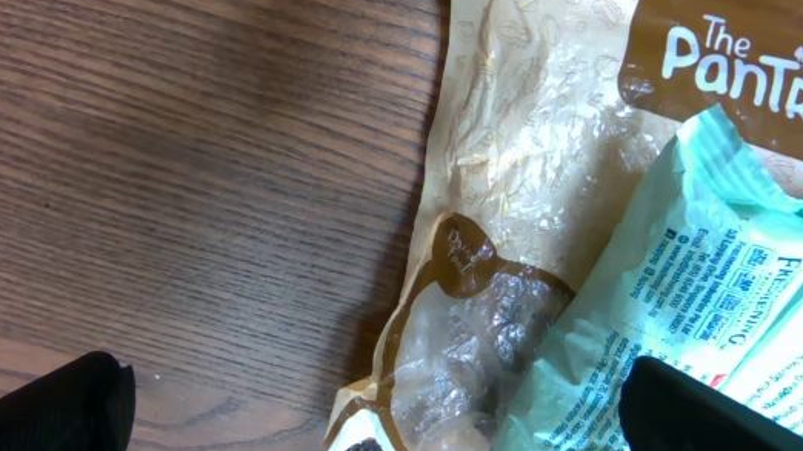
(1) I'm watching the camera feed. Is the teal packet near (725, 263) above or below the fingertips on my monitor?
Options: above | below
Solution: above
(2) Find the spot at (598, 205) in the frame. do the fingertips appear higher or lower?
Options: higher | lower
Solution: lower
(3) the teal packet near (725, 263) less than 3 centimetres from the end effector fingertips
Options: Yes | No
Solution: No
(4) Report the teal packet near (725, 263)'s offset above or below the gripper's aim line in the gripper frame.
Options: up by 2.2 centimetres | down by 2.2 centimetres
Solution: up by 2.2 centimetres
